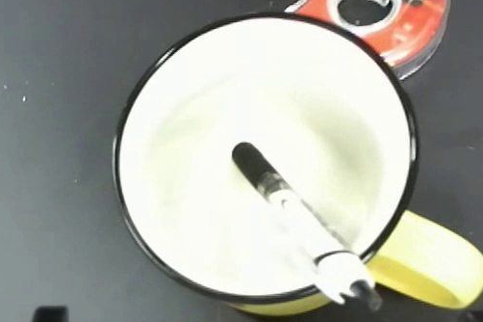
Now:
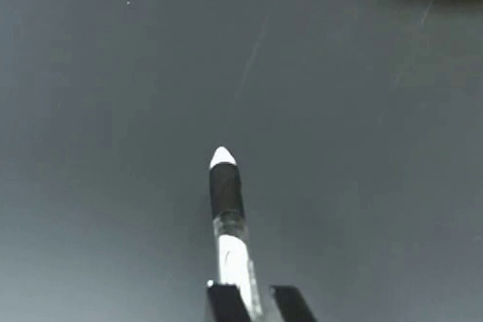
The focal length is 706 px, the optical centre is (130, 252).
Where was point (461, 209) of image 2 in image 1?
out of view
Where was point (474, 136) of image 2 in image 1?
out of view
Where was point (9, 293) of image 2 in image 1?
out of view
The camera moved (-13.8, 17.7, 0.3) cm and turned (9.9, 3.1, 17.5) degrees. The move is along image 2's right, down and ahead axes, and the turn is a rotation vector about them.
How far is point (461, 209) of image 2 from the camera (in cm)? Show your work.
In image 1: out of view, so can't triangulate
Depth by eye ≈ 28.3 cm
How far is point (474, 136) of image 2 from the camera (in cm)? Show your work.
In image 1: out of view, so can't triangulate
Depth by eye ≈ 28.9 cm
